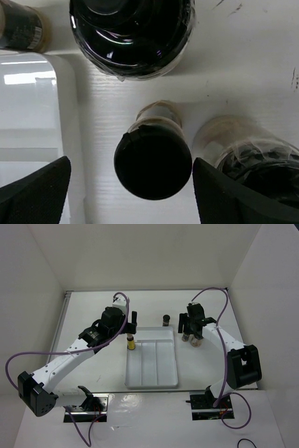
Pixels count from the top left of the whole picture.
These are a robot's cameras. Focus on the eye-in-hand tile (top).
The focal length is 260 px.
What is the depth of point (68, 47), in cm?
22.7
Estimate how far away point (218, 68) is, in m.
0.217
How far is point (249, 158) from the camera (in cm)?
13.0
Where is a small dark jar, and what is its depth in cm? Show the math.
Location: (152, 161)
Edges: (114, 164), (185, 143)
Apparent span = √((185 - 114)² + (164 - 143)²) = 74 px
Real span ≈ 3.7 cm
Distance = focal length × real span / apparent span = 260 × 3.7 / 74 = 13.0 cm
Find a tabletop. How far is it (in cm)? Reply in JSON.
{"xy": [253, 59], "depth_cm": 21.3}
